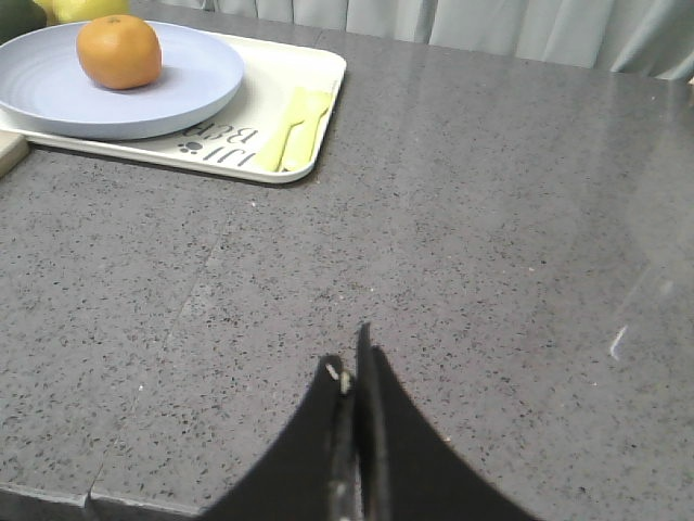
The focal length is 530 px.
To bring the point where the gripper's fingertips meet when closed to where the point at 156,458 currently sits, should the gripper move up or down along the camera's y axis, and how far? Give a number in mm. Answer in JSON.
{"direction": "down", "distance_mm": 68}

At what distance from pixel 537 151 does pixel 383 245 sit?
22.4cm

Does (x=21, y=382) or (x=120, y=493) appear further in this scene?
(x=21, y=382)

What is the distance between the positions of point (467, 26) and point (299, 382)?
56.1 centimetres

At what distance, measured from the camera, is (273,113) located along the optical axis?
51.8 cm

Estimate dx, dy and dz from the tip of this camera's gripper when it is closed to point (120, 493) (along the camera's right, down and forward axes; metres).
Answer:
(-0.103, 0.078, 0.126)

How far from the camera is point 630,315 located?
0.360m

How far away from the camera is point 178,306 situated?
324 mm

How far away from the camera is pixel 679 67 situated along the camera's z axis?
687 millimetres

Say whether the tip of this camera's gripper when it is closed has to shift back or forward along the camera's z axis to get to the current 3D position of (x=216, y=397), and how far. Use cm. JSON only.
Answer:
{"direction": "forward", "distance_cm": 16.5}

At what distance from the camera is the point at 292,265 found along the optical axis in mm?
359

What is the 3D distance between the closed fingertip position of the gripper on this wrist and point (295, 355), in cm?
19.4

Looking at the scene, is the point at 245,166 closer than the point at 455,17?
Yes

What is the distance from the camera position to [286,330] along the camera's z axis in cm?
31.9

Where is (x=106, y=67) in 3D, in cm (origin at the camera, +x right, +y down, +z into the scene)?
(-21.1, -16.0, 47.9)

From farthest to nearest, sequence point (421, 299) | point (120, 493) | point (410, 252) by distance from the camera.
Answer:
point (410, 252)
point (421, 299)
point (120, 493)

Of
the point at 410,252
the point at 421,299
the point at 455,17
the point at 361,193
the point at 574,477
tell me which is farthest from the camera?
the point at 455,17

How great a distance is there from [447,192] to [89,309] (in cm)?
28.3

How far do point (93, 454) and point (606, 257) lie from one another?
360mm

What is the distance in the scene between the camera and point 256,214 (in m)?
0.397

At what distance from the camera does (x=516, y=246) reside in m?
0.402

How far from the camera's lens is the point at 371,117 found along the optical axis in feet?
1.755

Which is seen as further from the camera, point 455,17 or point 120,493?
point 455,17

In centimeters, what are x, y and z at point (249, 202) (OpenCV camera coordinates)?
(-7.1, -3.5, 40.6)

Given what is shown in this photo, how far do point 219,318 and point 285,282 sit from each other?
49 mm

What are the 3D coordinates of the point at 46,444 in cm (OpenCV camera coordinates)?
(-14.1, 9.3, 25.6)

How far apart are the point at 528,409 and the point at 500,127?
33.3 centimetres
